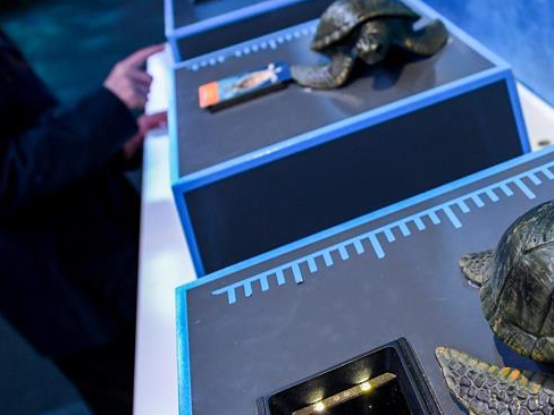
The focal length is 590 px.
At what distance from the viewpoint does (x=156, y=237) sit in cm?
125

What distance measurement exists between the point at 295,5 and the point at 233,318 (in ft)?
3.41

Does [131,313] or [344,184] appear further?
[131,313]

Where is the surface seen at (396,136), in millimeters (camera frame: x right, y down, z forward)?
(192, -114, 931)

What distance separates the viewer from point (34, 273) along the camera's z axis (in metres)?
1.11

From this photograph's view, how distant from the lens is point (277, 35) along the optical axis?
4.43ft

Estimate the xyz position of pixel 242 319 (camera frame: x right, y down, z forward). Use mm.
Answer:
(-37, 127, 693)

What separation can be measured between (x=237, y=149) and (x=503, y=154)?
44 centimetres

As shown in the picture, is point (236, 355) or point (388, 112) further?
point (388, 112)

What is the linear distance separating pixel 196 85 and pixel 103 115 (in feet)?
0.71

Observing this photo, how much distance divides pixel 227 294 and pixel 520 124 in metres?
0.56

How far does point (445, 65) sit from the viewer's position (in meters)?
0.99

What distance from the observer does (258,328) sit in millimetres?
672

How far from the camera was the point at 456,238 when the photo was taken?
695mm

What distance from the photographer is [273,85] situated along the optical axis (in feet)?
3.58

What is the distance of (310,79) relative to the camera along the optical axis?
1060 millimetres

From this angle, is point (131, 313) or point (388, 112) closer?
point (388, 112)

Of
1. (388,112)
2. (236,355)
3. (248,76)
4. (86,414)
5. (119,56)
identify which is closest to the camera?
(236,355)

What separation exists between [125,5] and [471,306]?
4697mm

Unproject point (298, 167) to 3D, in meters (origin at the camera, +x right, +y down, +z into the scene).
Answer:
(0.03, -0.06, 0.92)

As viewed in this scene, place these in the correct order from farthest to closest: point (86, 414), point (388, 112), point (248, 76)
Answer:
point (86, 414) > point (248, 76) > point (388, 112)

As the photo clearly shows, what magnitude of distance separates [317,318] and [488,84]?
19.8 inches

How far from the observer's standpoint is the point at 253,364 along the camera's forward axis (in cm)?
63
